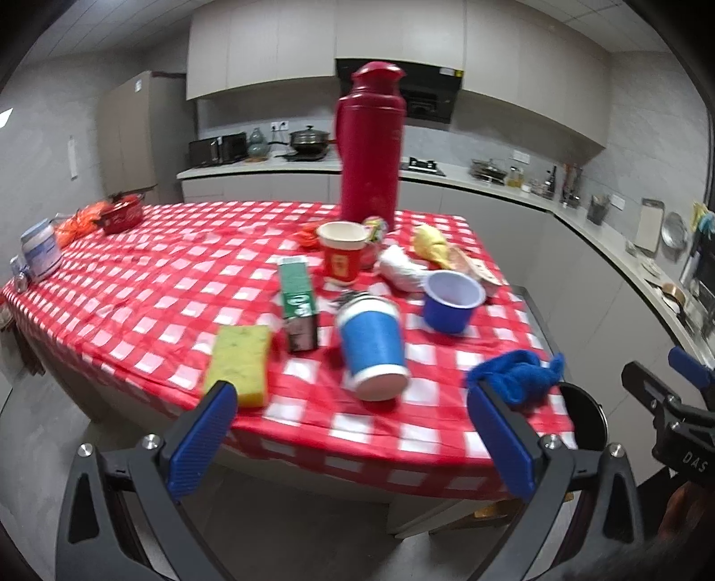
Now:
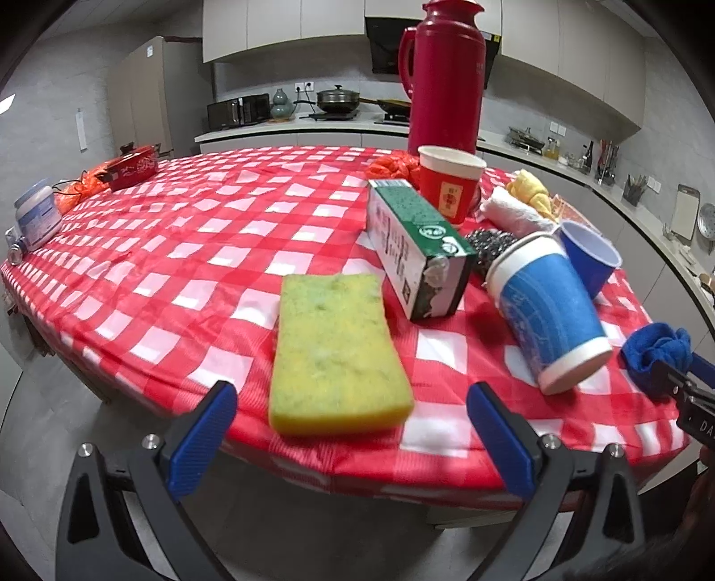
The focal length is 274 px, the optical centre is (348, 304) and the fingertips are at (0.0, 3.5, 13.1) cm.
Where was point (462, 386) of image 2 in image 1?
[306, 390]
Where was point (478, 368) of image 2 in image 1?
[320, 381]
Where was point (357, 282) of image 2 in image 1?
[256, 330]
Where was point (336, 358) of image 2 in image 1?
[234, 369]
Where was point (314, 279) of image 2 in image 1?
[234, 328]
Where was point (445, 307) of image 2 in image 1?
[307, 345]
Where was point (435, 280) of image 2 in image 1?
[295, 330]
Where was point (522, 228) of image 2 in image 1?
[400, 281]
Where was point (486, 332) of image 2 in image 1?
[335, 360]
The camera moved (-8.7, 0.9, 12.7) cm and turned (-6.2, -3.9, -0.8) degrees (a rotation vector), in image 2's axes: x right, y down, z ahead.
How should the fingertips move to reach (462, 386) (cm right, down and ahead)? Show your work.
In image 1: (306, 390)
Lens distortion: too large to triangulate
Depth by eye ≈ 13.7 cm
Right of the camera ≈ 6.3 cm
Down from the camera ≈ 4.5 cm
From the fingertips = (right, down, depth) − fingertips = (6.3, 4.5, 13.7) − (0.0, 3.5, 13.1) = (6.3, 1.0, 0.6) cm
Would closing now pinch that exact spot? no
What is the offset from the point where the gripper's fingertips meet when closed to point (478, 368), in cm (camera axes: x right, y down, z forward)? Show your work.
In image 1: (320, 381)
Lens distortion: too large to triangulate
Depth by eye ≈ 14.6 cm
Right of the camera ≈ 7.7 cm
Down from the camera ≈ 3.8 cm
From the fingertips = (right, down, depth) − fingertips = (7.7, 3.8, 14.6) − (0.0, 3.5, 13.1) = (7.7, 0.3, 1.5) cm
Would closing now pinch that exact spot? no
